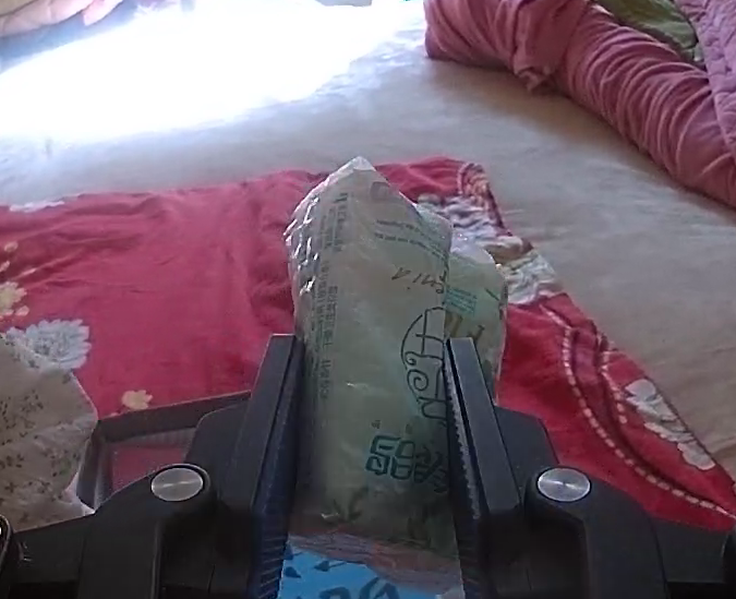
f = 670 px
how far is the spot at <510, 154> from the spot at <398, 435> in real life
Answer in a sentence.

As the crow flies, the spot at <398, 435> to the spot at <510, 154> is 73.5 centimeters.

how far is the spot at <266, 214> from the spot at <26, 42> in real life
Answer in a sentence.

As the crow flies, the spot at <26, 42> to the spot at <266, 214> is 148.9 centimeters.

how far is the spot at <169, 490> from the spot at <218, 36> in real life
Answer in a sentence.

As the crow flies, the spot at <218, 36> to the spot at <169, 490> is 166.3 centimeters.

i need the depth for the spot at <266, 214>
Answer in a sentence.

The spot at <266, 214> is at a depth of 67.0 centimeters.

